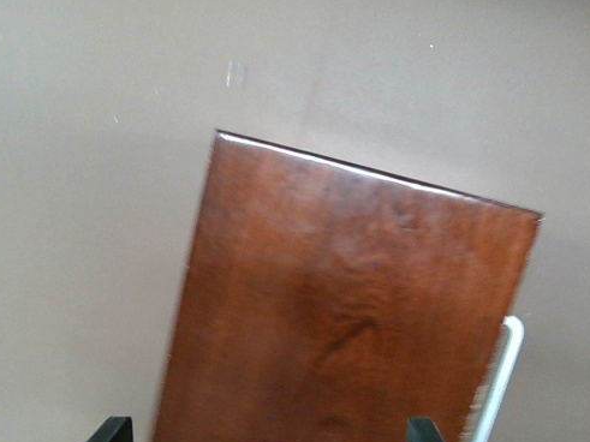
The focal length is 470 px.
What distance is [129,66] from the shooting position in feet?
1.952

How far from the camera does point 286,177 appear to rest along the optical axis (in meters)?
0.365

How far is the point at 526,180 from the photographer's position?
1.769ft

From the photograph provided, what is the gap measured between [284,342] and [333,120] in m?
0.295

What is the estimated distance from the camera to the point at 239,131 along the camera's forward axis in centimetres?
58.2

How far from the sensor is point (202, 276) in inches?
15.00

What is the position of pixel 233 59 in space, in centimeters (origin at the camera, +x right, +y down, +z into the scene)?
(-7.4, -19.4, 57.6)

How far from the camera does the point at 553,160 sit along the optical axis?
0.533 metres

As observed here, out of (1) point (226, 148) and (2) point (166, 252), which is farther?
(2) point (166, 252)

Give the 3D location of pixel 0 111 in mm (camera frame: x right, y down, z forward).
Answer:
(-388, -144, 624)

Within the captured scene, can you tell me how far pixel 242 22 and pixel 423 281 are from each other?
1.283 feet

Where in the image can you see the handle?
(501,392)

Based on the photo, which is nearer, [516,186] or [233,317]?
[233,317]

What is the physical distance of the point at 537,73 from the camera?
53.0cm

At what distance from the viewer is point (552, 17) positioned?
52.4cm

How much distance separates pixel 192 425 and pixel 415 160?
1.235ft

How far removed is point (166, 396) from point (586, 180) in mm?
506
